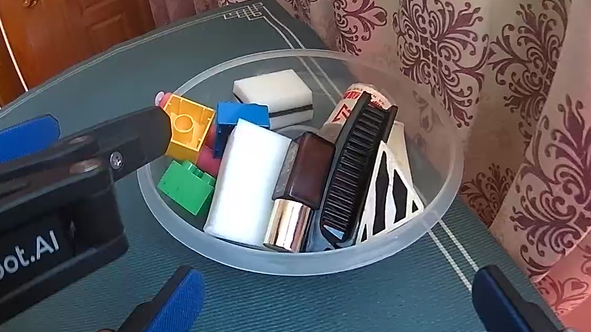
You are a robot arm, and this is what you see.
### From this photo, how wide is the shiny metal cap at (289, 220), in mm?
approximately 19 mm

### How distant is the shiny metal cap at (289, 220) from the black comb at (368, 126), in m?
approximately 0.073 m

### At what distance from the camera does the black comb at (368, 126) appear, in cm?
approximately 18.6 cm

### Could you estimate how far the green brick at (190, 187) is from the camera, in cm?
approximately 16.9 cm

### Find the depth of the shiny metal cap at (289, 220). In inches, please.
approximately 6.0 in

